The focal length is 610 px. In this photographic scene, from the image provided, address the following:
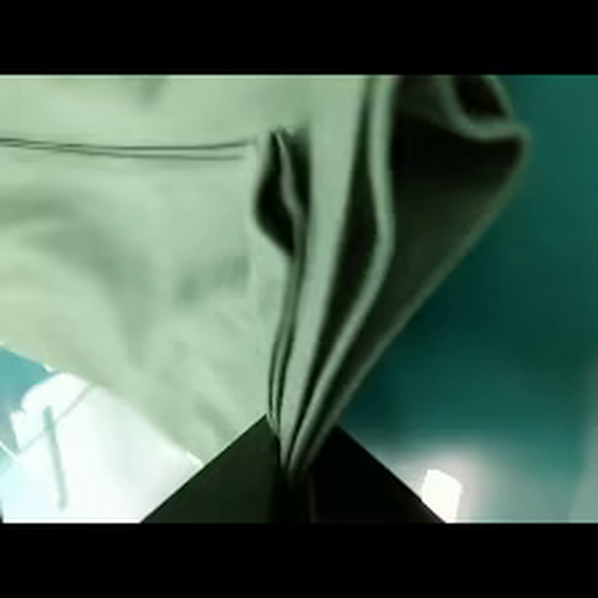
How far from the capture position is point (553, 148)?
15.1 centimetres

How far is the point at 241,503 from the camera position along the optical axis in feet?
0.368

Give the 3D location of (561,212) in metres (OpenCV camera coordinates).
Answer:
(0.077, -0.031, 0.156)

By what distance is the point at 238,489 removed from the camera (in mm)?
117

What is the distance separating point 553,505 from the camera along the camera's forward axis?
0.192 metres

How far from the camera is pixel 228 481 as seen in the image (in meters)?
0.120

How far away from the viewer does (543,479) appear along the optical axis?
18.9cm

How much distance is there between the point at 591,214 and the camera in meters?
0.154

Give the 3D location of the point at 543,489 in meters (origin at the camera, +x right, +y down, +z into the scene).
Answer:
(0.088, 0.049, 0.191)

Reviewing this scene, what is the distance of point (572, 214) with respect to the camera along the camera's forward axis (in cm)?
15.6

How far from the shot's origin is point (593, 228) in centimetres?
15.4
